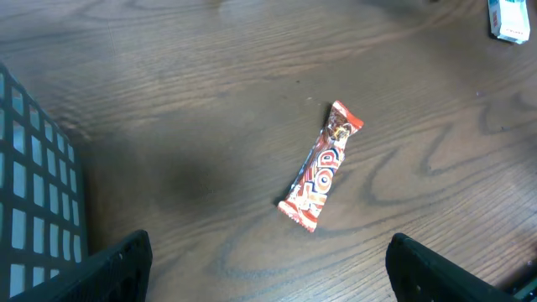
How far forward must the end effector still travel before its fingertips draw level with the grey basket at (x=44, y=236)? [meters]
0.083 m.
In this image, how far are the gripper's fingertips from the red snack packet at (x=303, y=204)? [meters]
0.251 m.
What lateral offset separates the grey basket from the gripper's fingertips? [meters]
Left 0.170 m.
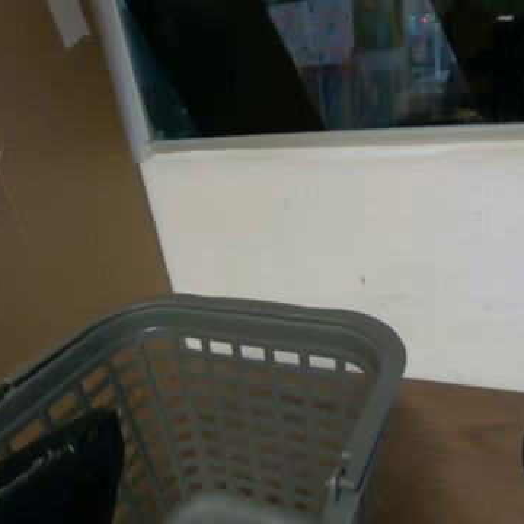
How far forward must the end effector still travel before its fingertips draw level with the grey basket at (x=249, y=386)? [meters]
0.278 m.
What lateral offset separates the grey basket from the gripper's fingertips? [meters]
Left 0.068 m.
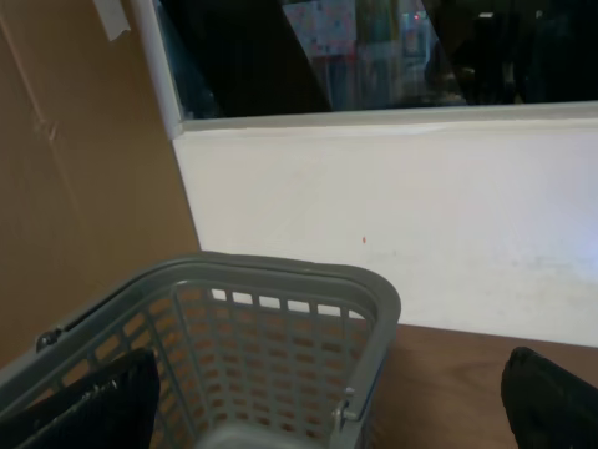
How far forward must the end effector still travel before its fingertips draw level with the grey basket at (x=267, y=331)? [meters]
0.275 m.
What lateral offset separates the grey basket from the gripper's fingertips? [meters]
Left 0.068 m.
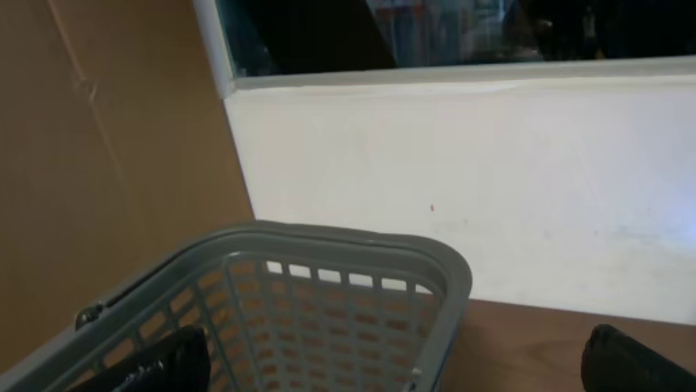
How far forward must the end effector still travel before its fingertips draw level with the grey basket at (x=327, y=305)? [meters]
0.277 m.
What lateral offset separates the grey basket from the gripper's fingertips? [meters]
Left 0.068 m.
